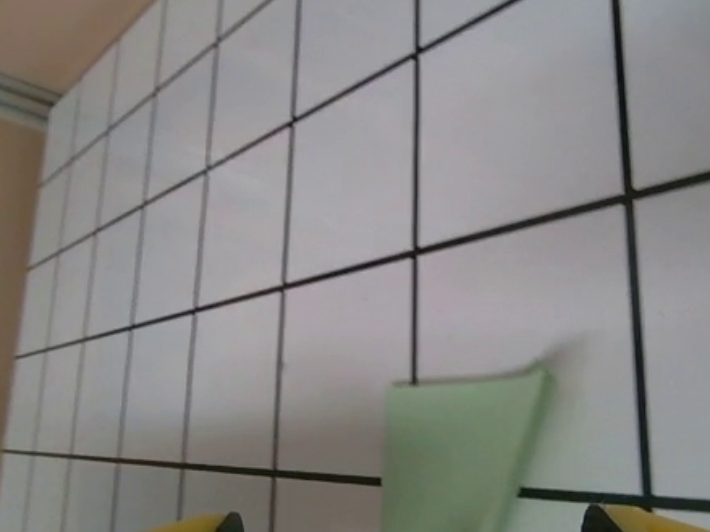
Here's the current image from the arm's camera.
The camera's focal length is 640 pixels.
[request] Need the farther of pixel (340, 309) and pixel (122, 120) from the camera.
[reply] pixel (122, 120)
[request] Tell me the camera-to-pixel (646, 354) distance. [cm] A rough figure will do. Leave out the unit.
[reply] 20
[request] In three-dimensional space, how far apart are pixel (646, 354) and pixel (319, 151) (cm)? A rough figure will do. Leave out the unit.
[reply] 22
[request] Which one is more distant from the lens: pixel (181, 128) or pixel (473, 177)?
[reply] pixel (181, 128)
